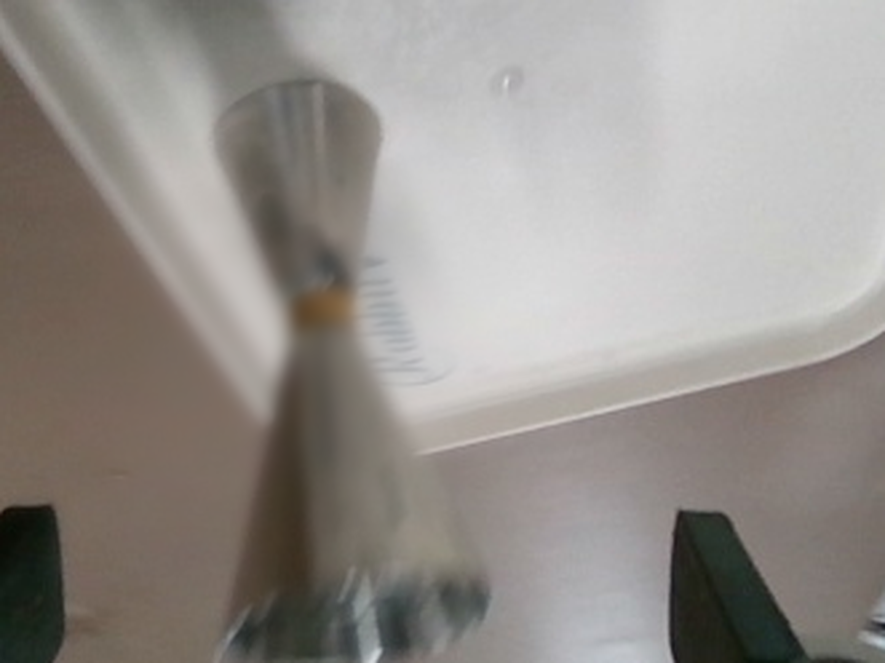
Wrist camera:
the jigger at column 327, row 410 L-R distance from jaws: Left 0.9 cm
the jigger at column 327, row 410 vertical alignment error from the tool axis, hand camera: Up 1.8 cm
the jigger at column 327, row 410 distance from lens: 18.8 cm
